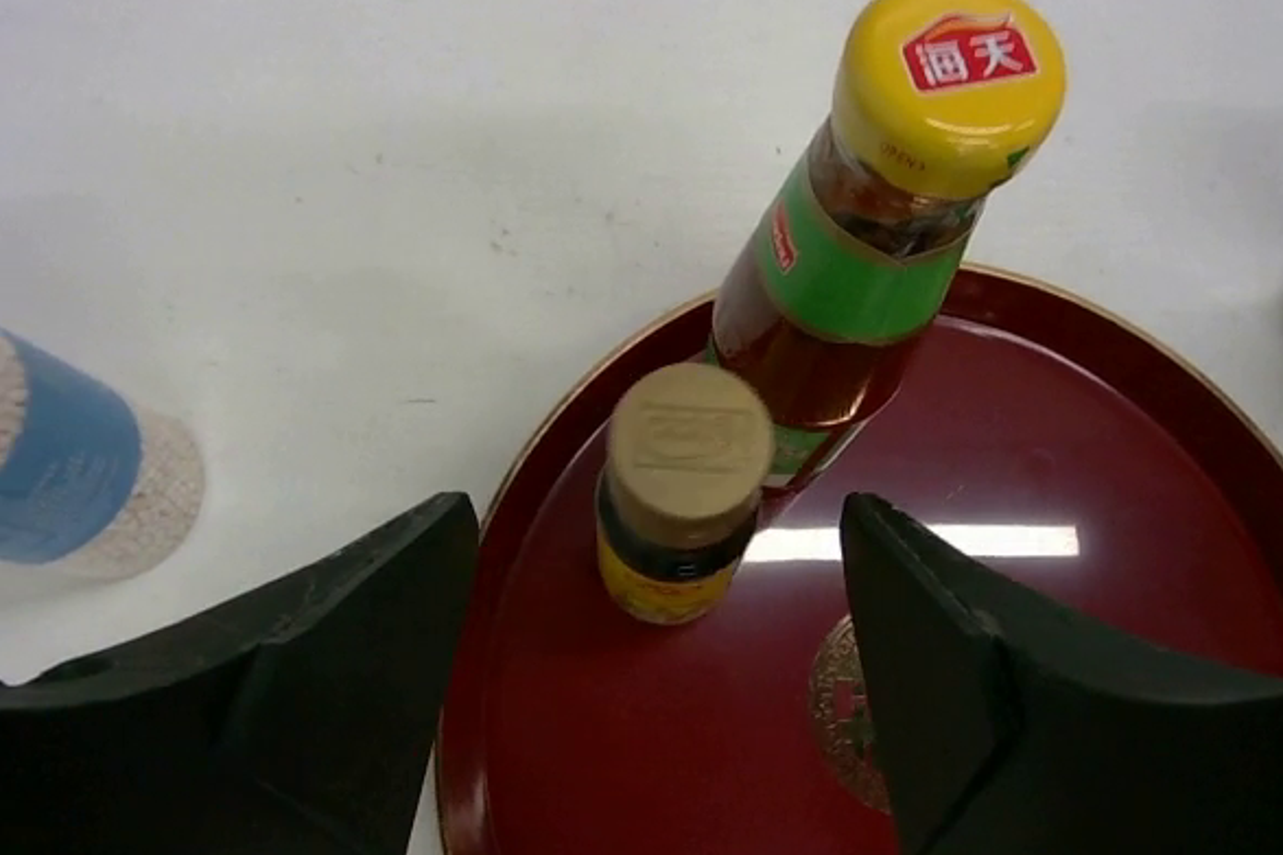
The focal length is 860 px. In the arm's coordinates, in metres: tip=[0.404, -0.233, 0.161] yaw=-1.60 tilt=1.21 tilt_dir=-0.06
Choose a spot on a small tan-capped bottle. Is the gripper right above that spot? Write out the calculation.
Small tan-capped bottle: pixel (689, 429)
Going straight down, the gripper lands at: (654, 513)
Offset right in the picture ≈ 0.006 m
Offset up in the picture ≈ 0.012 m
Picture right, in the arm's axes = (cos(yaw), sin(yaw)) = (cos(-1.60), sin(-1.60)) = (-0.029, -1.000)
Picture up, in the arm's axes = (-sin(yaw), cos(yaw)) = (1.000, -0.029)
Move = offset right × picture right + offset up × picture up = 0.006 × (-0.029, -1.000) + 0.012 × (1.000, -0.029) = (0.012, -0.006) m
Goal = tip + move = (0.404, -0.233) + (0.012, -0.006) = (0.416, -0.239) m
Distance to move = √(0.012² + (-0.006)²) = 0.013 m
Lined up (within 0.02 m)? 0.013 < 0.02, so yes
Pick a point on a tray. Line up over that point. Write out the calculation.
Tray: pixel (676, 779)
Going straight down, the gripper lands at: (654, 513)
Offset right in the picture ≈ 0.018 m
Offset up in the picture ≈ -0.054 m
Picture right, in the arm's axes = (cos(yaw), sin(yaw)) = (cos(-1.60), sin(-1.60)) = (-0.029, -1.000)
Picture up, in the arm's axes = (-sin(yaw), cos(yaw)) = (1.000, -0.029)
Move = offset right × picture right + offset up × picture up = 0.018 × (-0.029, -1.000) + (-0.054) × (1.000, -0.029) = (-0.055, -0.016) m
Goal = tip + move = (0.404, -0.233) + (-0.055, -0.016) = (0.349, -0.249) m
Distance to move = √((-0.055)² + (-0.016)²) = 0.057 m
Lined up to begin with (within 0.02 m)? 0.057 ≥ 0.02, so no
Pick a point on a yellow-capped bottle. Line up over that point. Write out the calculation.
Yellow-capped bottle: pixel (951, 73)
Going straight down, the gripper lands at: (654, 513)
Offset right in the picture ≈ 0.038 m
Offset up in the picture ≈ 0.053 m
Picture right, in the arm's axes = (cos(yaw), sin(yaw)) = (cos(-1.60), sin(-1.60)) = (-0.029, -1.000)
Picture up, in the arm's axes = (-sin(yaw), cos(yaw)) = (1.000, -0.029)
Move = offset right × picture right + offset up × picture up = 0.038 × (-0.029, -1.000) + 0.053 × (1.000, -0.029) = (0.052, -0.040) m
Goal = tip + move = (0.404, -0.233) + (0.052, -0.040) = (0.456, -0.273) m
Distance to move = √(0.052² + (-0.040)²) = 0.066 m
Lined up to begin with (within 0.02 m)? 0.066 ≥ 0.02, so no
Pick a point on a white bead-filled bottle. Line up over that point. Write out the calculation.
White bead-filled bottle: pixel (101, 482)
Going straight down, the gripper lands at: (654, 513)
Offset right in the picture ≈ -0.148 m
Offset up in the picture ≈ 0.027 m
Picture right, in the arm's axes = (cos(yaw), sin(yaw)) = (cos(-1.60), sin(-1.60)) = (-0.029, -1.000)
Picture up, in the arm's axes = (-sin(yaw), cos(yaw)) = (1.000, -0.029)
Move = offset right × picture right + offset up × picture up = -0.148 × (-0.029, -1.000) + 0.027 × (1.000, -0.029) = (0.031, 0.147) m
Goal = tip + move = (0.404, -0.233) + (0.031, 0.147) = (0.435, -0.086) m
Distance to move = √(0.031² + 0.147²) = 0.150 m
Lined up to begin with (within 0.02 m)? 0.150 ≥ 0.02, so no
